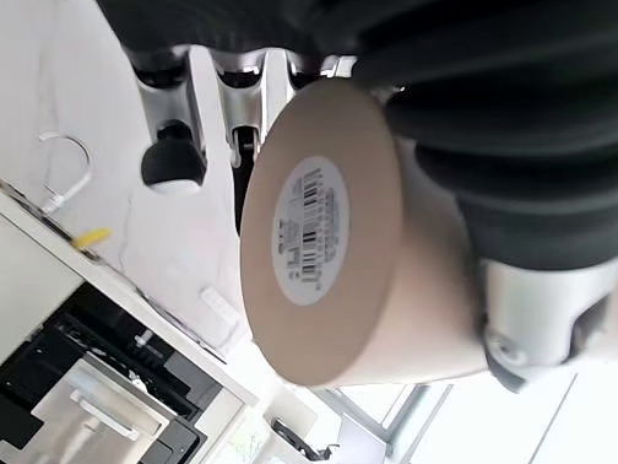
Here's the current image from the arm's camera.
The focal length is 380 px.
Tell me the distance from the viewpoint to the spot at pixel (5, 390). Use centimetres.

Depth: 99.6 centimetres.

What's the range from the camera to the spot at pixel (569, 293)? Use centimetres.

Somewhere near 7.0 centimetres.

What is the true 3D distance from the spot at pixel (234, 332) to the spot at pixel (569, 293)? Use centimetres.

Somewhere around 178.5 centimetres.

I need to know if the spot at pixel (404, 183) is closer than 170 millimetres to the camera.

yes

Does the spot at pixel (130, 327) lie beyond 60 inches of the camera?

no

